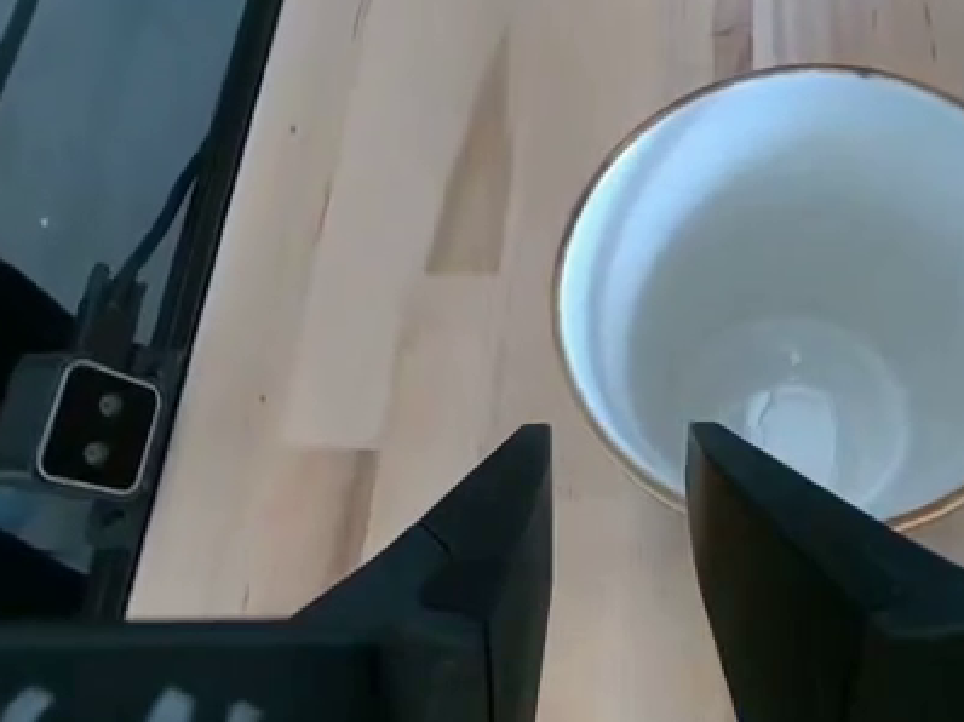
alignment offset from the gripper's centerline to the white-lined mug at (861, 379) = 0.086m to the right / 0.048m down
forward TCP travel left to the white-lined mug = 0.130m
